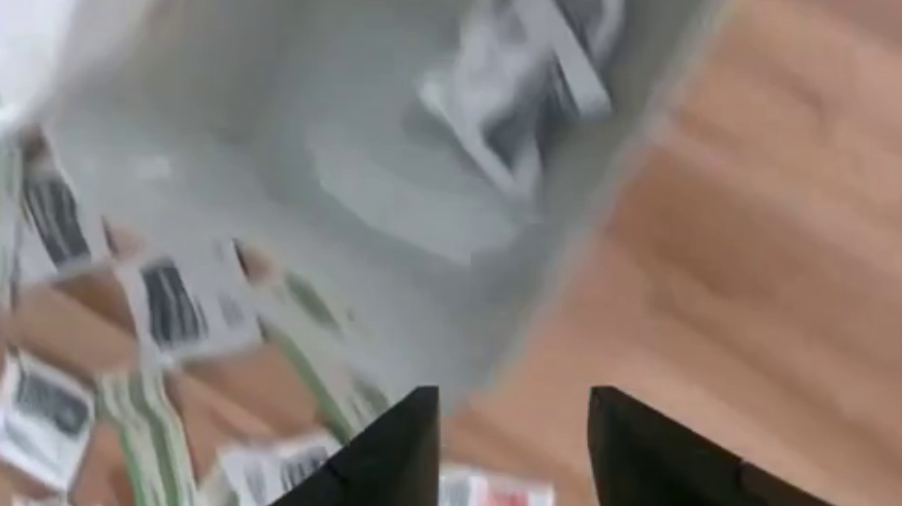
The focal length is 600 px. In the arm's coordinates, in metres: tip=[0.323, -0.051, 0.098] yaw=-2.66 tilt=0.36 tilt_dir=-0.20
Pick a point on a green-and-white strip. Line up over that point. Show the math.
Green-and-white strip: at (132, 399)
Spot straight below the gripper: (584, 318)
Gap right in the image: about -0.189 m
Gap up in the image: about -0.042 m
Image right, in the arm's axes = (cos(yaw), sin(yaw)) = (cos(-2.66), sin(-2.66)) = (-0.886, -0.463)
Image up, in the arm's axes = (-sin(yaw), cos(yaw)) = (0.463, -0.886)
Move = gap right * image right + gap up * image up = -0.189 * (-0.886, -0.463) + (-0.042) * (0.463, -0.886) = (0.148, 0.125) m
Goal = tip + move = (0.323, -0.051) + (0.148, 0.125) = (0.471, 0.074) m
Length of the move = sqrt(0.148^2 + 0.125^2) = 0.194 m
Lined up already (within 0.02 m)? 0.194 >= 0.02, so no
